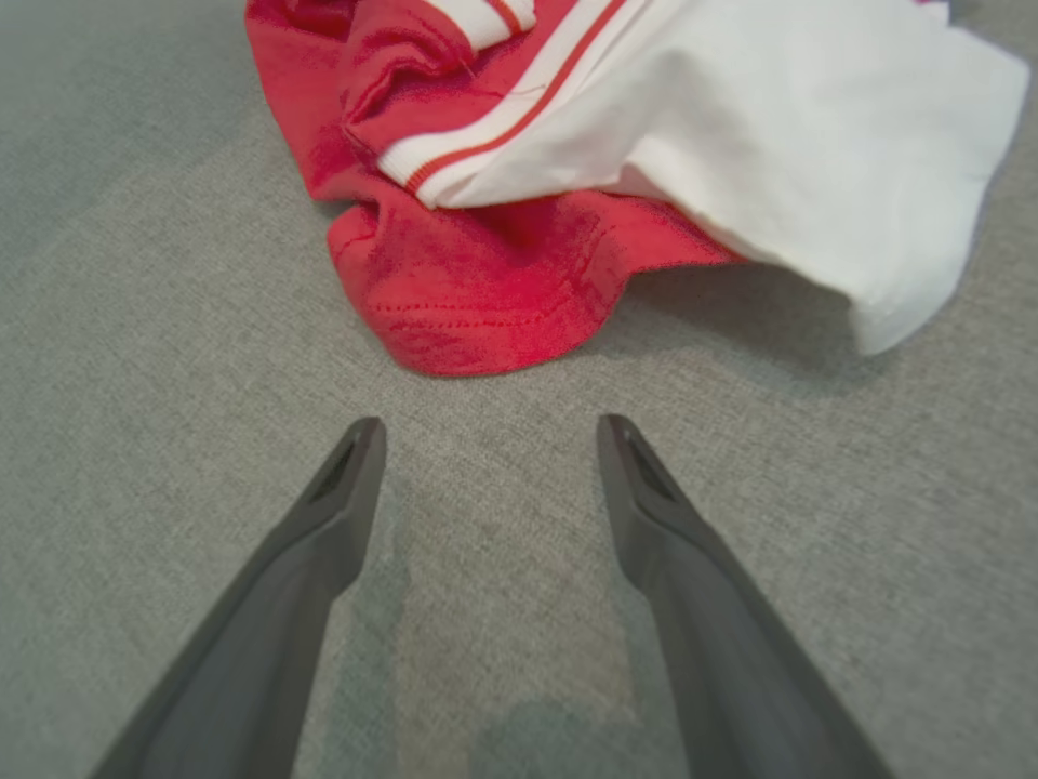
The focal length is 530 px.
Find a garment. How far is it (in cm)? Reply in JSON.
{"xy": [804, 117], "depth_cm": 9.8}
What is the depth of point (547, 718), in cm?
9.4
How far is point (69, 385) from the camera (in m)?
0.162
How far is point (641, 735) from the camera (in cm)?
9.0
